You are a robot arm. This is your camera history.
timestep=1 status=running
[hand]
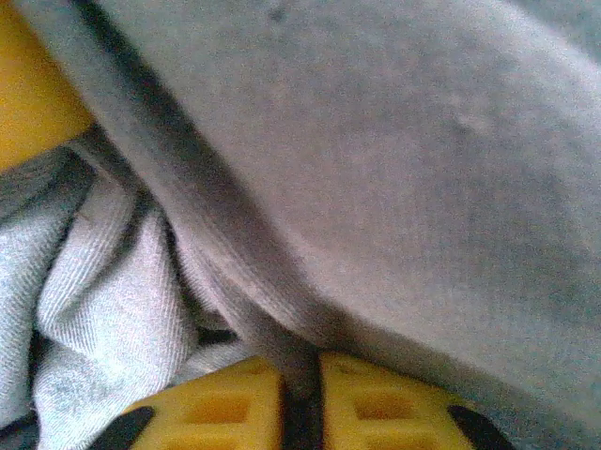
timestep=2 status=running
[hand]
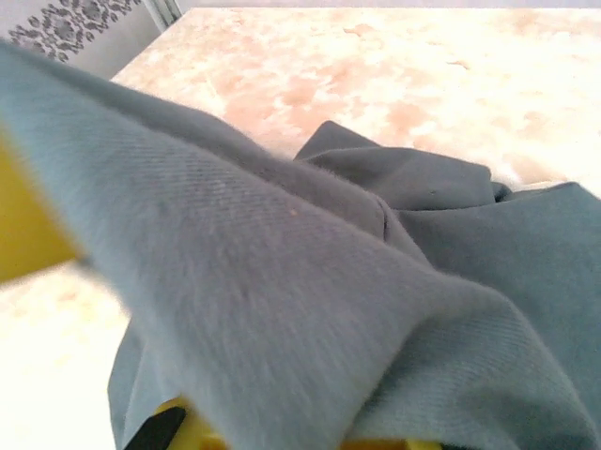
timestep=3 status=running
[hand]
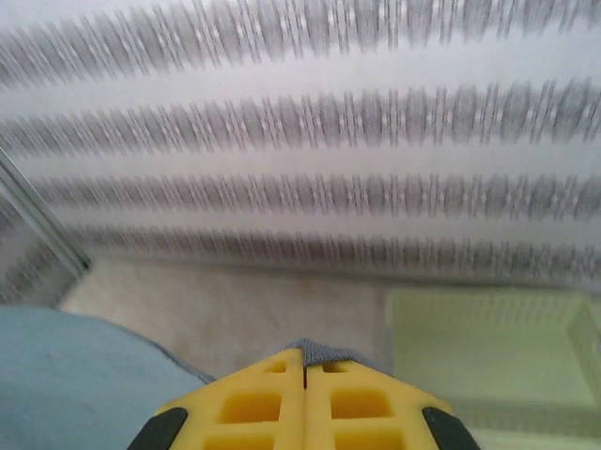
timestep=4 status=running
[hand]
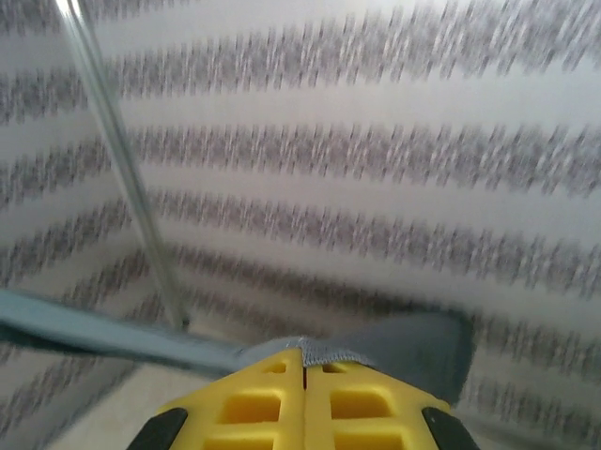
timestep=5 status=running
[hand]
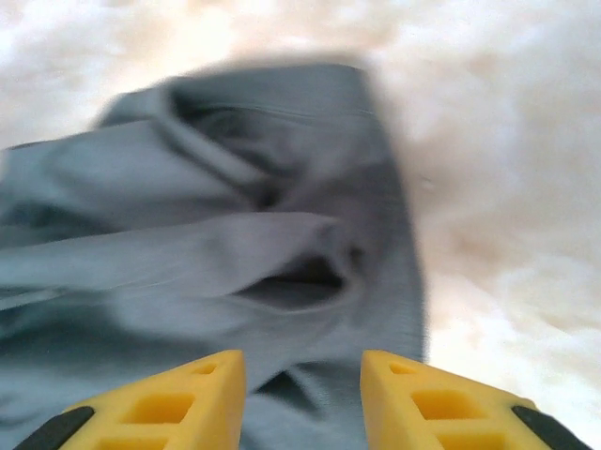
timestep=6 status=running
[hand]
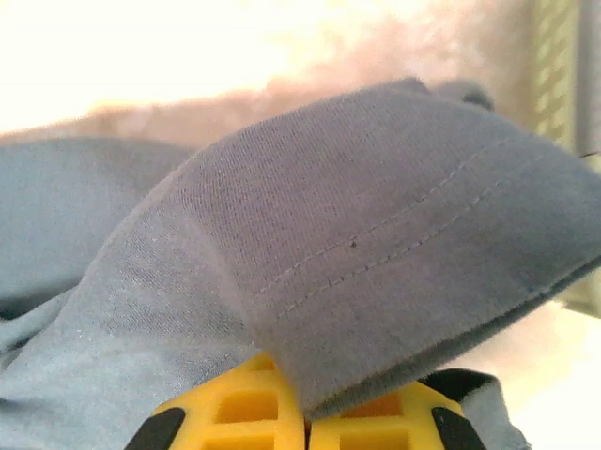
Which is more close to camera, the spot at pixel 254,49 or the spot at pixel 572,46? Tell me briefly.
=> The spot at pixel 572,46, I think.
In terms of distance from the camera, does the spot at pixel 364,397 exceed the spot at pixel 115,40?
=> No.
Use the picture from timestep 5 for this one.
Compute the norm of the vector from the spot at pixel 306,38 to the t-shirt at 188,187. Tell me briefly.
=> Close to 10.5 centimetres.
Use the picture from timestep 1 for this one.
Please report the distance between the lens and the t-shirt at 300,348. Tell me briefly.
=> Close to 8.2 centimetres.
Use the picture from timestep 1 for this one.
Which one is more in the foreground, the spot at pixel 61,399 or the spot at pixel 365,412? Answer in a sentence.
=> The spot at pixel 365,412 is nearer the lens.
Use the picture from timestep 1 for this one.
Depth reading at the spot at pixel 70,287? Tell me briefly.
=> Roughly 8.8 centimetres.
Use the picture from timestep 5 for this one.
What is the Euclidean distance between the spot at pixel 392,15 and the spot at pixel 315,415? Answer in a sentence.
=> I get 19.4 centimetres.
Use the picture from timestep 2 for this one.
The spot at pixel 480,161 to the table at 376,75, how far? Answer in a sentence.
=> They're about 17.1 centimetres apart.
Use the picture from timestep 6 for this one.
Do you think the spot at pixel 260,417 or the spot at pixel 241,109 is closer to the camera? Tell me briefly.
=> Going with the spot at pixel 260,417.
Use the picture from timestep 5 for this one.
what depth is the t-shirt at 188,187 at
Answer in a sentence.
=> The depth is 17.4 centimetres.
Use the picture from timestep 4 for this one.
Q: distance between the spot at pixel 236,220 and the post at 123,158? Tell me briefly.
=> About 29.8 centimetres apart.
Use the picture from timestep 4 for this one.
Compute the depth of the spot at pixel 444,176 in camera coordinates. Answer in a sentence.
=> It's 47.9 centimetres away.
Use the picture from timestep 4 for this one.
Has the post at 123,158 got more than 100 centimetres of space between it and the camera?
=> No.
